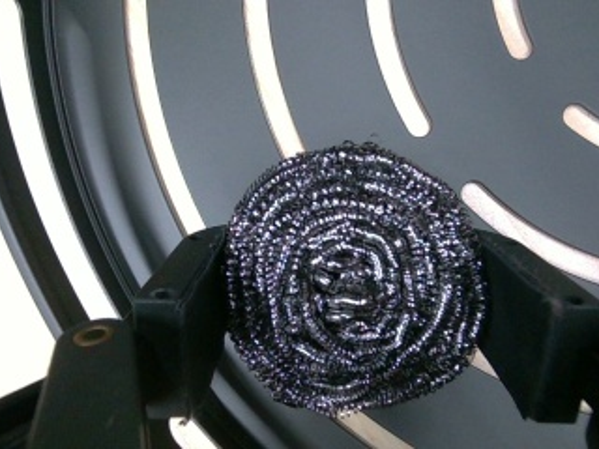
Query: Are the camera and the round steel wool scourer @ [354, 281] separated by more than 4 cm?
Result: Yes.
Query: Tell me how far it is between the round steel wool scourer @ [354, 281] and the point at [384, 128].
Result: Around 7.0 cm.
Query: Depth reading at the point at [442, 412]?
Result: Approximately 13.0 cm.
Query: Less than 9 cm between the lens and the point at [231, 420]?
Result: No.
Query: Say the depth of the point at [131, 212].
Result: It's about 13.5 cm away.
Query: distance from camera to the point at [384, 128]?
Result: Roughly 13.2 cm.
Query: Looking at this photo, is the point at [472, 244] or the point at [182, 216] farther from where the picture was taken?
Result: That would be the point at [182, 216].
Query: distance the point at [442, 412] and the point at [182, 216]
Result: About 10.6 cm, straight-line.
